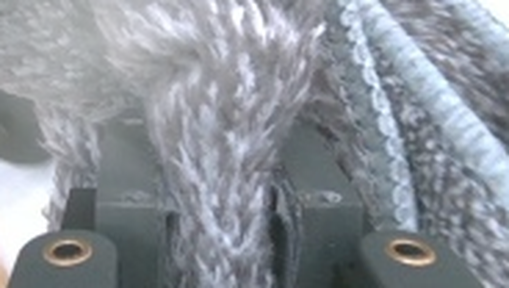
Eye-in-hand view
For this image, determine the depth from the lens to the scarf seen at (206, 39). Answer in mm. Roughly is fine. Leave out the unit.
77

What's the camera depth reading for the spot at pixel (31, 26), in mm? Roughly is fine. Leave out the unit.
81

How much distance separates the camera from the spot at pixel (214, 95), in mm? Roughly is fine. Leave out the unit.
78

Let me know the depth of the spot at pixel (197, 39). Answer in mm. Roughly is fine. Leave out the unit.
77

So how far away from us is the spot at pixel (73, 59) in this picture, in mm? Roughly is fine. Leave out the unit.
86

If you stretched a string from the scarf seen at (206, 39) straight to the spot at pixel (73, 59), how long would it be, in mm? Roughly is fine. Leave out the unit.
23

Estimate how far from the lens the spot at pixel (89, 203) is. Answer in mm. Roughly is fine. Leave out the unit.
84

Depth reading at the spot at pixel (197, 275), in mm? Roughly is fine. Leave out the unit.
78

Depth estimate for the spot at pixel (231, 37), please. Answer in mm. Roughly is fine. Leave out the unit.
77

